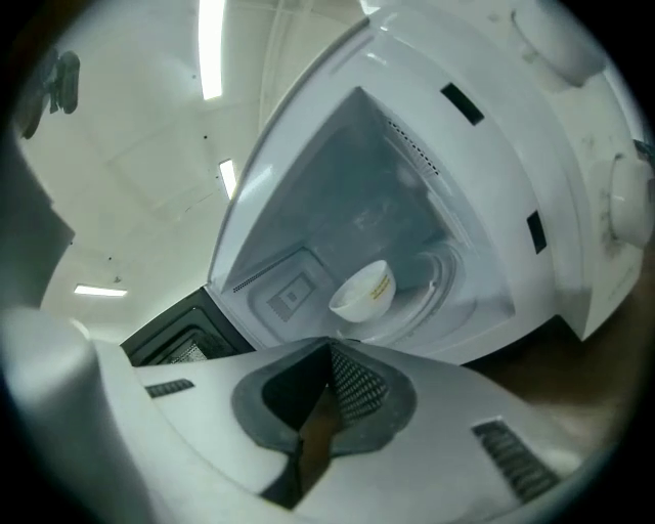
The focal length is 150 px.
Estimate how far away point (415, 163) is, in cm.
9.6
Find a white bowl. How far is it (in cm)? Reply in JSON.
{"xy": [364, 297], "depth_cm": 16.7}
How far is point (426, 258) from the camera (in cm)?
21.8
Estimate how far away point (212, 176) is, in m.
2.448
